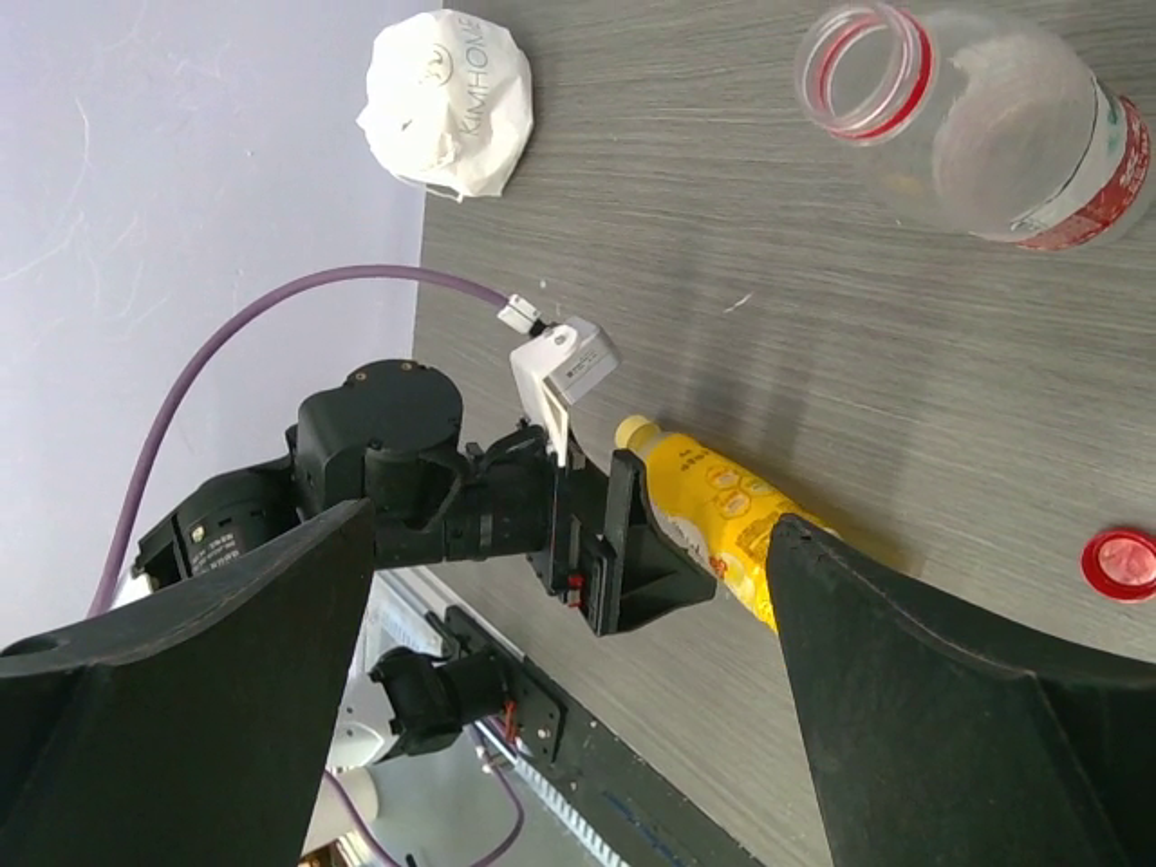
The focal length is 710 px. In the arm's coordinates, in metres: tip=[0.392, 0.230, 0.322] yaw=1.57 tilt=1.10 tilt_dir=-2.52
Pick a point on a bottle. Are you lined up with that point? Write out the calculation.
Bottle: at (978, 125)
Spot straight below the gripper: (1030, 445)
Gap right in the picture ~ 0.036 m, ignoring height (the point only appears left of the landing spot because of the viewpoint)
Gap up in the picture ~ 0.101 m
Picture right, in the arm's axes = (cos(yaw), sin(yaw)) = (cos(1.57), sin(1.57)) = (0.001, 1.000)
Picture up, in the arm's axes = (-sin(yaw), cos(yaw)) = (-1.000, 0.001)
Move = gap right * picture right + gap up * picture up = 0.036 * (0.001, 1.000) + 0.101 * (-1.000, 0.001) = (-0.101, 0.036) m
New position = tip + move = (0.392, 0.230) + (-0.101, 0.036) = (0.291, 0.266) m
Distance to move = sqrt((-0.101)**2 + 0.036**2) = 0.107 m
Lined up (within 0.02 m)? 0.107 >= 0.02, so no
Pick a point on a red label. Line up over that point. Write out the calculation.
Red label: at (1113, 199)
Spot straight below the gripper: (1030, 445)
Gap right in the picture ~ 0.044 m
Gap up in the picture ~ 0.098 m
Picture right, in the arm's axes = (cos(yaw), sin(yaw)) = (cos(1.57), sin(1.57)) = (0.001, 1.000)
Picture up, in the arm's axes = (-sin(yaw), cos(yaw)) = (-1.000, 0.001)
Move = gap right * picture right + gap up * picture up = 0.044 * (0.001, 1.000) + 0.098 * (-1.000, 0.001) = (-0.098, 0.044) m
New position = tip + move = (0.392, 0.230) + (-0.098, 0.044) = (0.294, 0.274) m
Distance to move = sqrt((-0.098)**2 + 0.044**2) = 0.107 m
Lined up to begin with (within 0.02 m)? 0.107 >= 0.02, so no
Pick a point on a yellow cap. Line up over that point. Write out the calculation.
Yellow cap: at (636, 423)
Spot straight below the gripper: (1030, 445)
Gap right in the picture ~ -0.261 m
Gap up in the picture ~ -0.001 m
Picture right, in the arm's axes = (cos(yaw), sin(yaw)) = (cos(1.57), sin(1.57)) = (0.001, 1.000)
Picture up, in the arm's axes = (-sin(yaw), cos(yaw)) = (-1.000, 0.001)
Move = gap right * picture right + gap up * picture up = -0.261 * (0.001, 1.000) + (-0.001) * (-1.000, 0.001) = (0.001, -0.261) m
New position = tip + move = (0.392, 0.230) + (0.001, -0.261) = (0.393, -0.031) m
Distance to move = sqrt(0.001**2 + (-0.261)**2) = 0.261 m
Lined up to begin with (within 0.02 m)? 0.261 >= 0.02, so no
